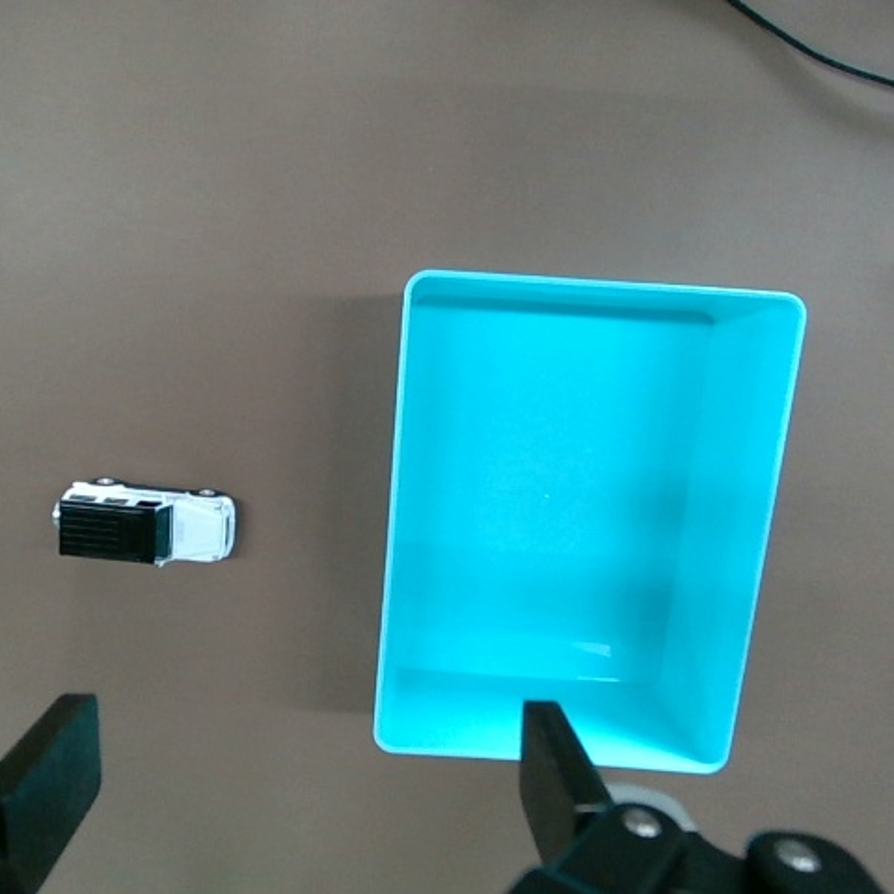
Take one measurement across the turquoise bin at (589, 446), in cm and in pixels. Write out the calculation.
Actual span ≈ 26.0 cm
Edge pixels: (389, 508), (766, 535)
Span in pixels = √((766 − 389)² + (535 − 508)²) = 378 px
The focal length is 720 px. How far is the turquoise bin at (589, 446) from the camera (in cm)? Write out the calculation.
Depth = focal length × actual span / span in pixels = 720 × 26.0 / 378 = 49.5 cm
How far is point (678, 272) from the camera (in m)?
0.52
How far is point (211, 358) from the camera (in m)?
0.54
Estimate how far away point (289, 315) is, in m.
0.54
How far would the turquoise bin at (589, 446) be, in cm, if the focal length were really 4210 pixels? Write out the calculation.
Depth = focal length × actual span / span in pixels = 4210 × 26.0 / 378 = 289.6 cm
